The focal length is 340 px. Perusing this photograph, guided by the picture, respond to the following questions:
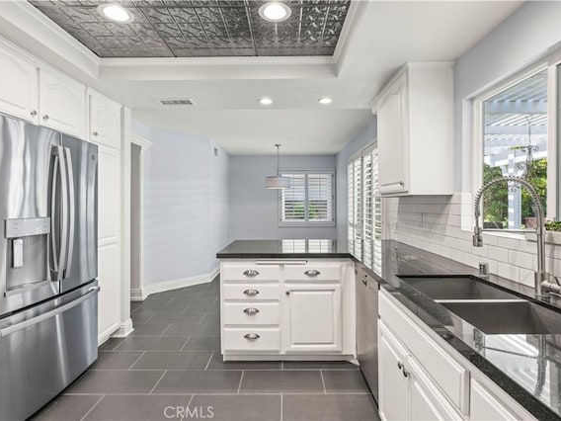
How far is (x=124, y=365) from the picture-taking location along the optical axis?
9.47 ft

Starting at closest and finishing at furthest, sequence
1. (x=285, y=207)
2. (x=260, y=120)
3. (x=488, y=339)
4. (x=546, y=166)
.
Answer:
(x=488, y=339) < (x=546, y=166) < (x=260, y=120) < (x=285, y=207)

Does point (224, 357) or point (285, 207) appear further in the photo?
point (285, 207)

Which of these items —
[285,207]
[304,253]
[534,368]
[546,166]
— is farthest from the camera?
[285,207]

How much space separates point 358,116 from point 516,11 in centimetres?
289

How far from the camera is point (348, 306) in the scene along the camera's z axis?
2.84 meters

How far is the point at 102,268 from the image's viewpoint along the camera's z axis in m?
3.13

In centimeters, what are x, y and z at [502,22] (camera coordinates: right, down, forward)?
(120, -102, 184)

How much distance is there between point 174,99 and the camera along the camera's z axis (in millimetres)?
3135

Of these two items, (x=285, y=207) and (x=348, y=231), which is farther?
(x=285, y=207)

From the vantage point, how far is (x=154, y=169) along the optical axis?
209 inches

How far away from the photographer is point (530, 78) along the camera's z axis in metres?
1.81

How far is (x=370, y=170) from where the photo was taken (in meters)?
4.92

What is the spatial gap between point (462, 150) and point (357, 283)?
1.23m

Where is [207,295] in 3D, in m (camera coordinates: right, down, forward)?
(-1.07, 1.26, 5.08)

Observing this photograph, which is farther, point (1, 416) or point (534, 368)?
point (1, 416)

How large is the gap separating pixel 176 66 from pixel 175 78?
9cm

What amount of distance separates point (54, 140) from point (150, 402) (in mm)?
1842

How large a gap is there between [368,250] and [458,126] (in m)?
1.18

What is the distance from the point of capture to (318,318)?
2856 millimetres

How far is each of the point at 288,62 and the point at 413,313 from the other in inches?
80.4

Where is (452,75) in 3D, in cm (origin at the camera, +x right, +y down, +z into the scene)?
(122, -95, 241)

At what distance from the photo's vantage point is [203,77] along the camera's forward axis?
2667mm
